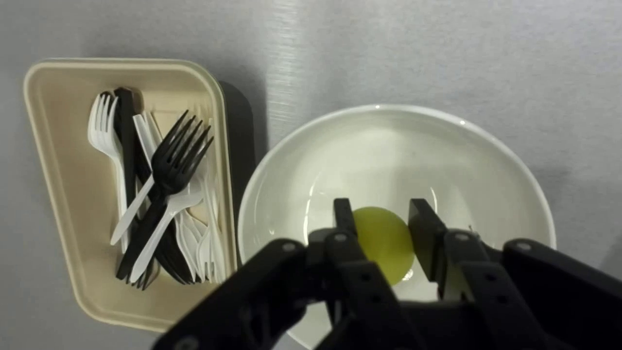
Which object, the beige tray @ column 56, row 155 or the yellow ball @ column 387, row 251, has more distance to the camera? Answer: The beige tray
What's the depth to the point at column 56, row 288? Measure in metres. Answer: 0.382 metres
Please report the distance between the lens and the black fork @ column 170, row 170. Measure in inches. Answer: 10.4 inches
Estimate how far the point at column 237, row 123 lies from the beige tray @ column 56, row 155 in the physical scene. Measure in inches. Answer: 5.5 inches
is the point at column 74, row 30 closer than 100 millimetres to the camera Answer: No
